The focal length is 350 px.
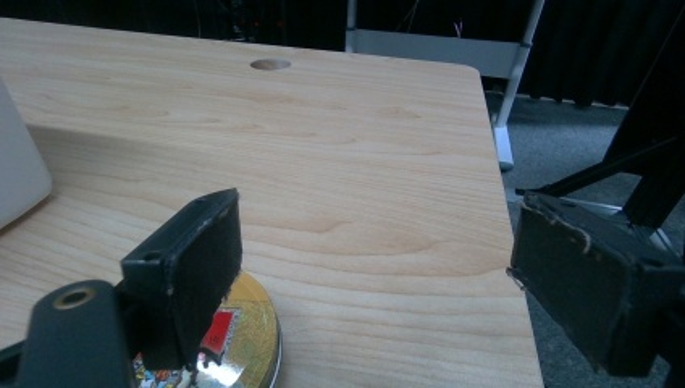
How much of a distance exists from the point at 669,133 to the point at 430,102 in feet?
3.399

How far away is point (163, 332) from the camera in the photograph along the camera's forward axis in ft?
0.211

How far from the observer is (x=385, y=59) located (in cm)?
47.0

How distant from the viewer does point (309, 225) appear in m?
0.197

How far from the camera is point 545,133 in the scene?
69.60 inches

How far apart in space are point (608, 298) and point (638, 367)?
14 mm

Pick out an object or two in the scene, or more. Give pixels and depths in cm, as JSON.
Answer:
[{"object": "tin", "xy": [243, 343], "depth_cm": 11.3}]

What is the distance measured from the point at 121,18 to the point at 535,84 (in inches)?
85.72

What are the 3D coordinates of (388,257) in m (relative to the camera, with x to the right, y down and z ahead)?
(0.024, 0.033, 0.180)

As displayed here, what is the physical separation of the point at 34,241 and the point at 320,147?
0.177 m

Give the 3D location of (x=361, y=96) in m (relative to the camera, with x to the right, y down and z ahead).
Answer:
(0.020, -0.100, 0.359)

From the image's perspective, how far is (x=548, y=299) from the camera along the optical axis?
8.1cm

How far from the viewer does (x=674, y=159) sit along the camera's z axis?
1004mm

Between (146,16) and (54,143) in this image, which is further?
(146,16)

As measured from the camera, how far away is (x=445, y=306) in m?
0.158

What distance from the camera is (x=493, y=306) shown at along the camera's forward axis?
15.8 cm

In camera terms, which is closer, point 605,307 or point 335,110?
point 605,307
